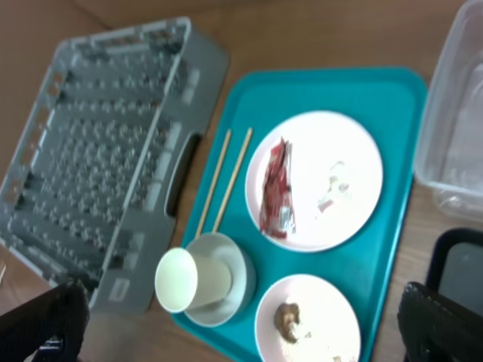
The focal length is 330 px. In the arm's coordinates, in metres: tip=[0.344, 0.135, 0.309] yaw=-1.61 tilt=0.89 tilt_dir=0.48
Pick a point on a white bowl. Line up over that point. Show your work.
White bowl: pixel (303, 290)
Spot straight below the gripper: (395, 289)
Error right in the picture: about -0.102 m
Error up in the picture: about -0.002 m
Picture right, in the arm's axes = (cos(yaw), sin(yaw)) = (cos(-1.61), sin(-1.61)) = (-0.039, -0.999)
Picture up, in the arm's axes = (-sin(yaw), cos(yaw)) = (0.999, -0.039)
Move = error right * picture right + error up * picture up = -0.102 * (-0.039, -0.999) + (-0.002) * (0.999, -0.039) = (0.002, 0.102) m
New position = tip + move = (0.344, 0.135) + (0.002, 0.102) = (0.346, 0.237) m
Length of the move = sqrt(0.002^2 + 0.102^2) = 0.102 m
Lined up before moving (within 0.02 m)? 0.102 >= 0.02, so no
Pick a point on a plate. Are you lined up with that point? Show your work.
Plate: pixel (335, 150)
Spot straight below the gripper: (395, 289)
Error right in the picture: about -0.051 m
Error up in the picture: about 0.173 m
Picture right, in the arm's axes = (cos(yaw), sin(yaw)) = (cos(-1.61), sin(-1.61)) = (-0.039, -0.999)
Picture up, in the arm's axes = (-sin(yaw), cos(yaw)) = (0.999, -0.039)
Move = error right * picture right + error up * picture up = -0.051 * (-0.039, -0.999) + 0.173 * (0.999, -0.039) = (0.175, 0.044) m
New position = tip + move = (0.344, 0.135) + (0.175, 0.044) = (0.519, 0.179) m
Length of the move = sqrt(0.175^2 + 0.044^2) = 0.180 m
Lined up (within 0.02 m)? 0.180 >= 0.02, so no
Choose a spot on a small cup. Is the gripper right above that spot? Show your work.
Small cup: pixel (191, 276)
Spot straight below the gripper: (395, 289)
Error right in the picture: about -0.220 m
Error up in the picture: about 0.013 m
Picture right, in the arm's axes = (cos(yaw), sin(yaw)) = (cos(-1.61), sin(-1.61)) = (-0.039, -0.999)
Picture up, in the arm's axes = (-sin(yaw), cos(yaw)) = (0.999, -0.039)
Move = error right * picture right + error up * picture up = -0.220 * (-0.039, -0.999) + 0.013 * (0.999, -0.039) = (0.022, 0.219) m
New position = tip + move = (0.344, 0.135) + (0.022, 0.219) = (0.366, 0.354) m
Length of the move = sqrt(0.022^2 + 0.219^2) = 0.220 m
Lined up (within 0.02 m)? 0.220 >= 0.02, so no
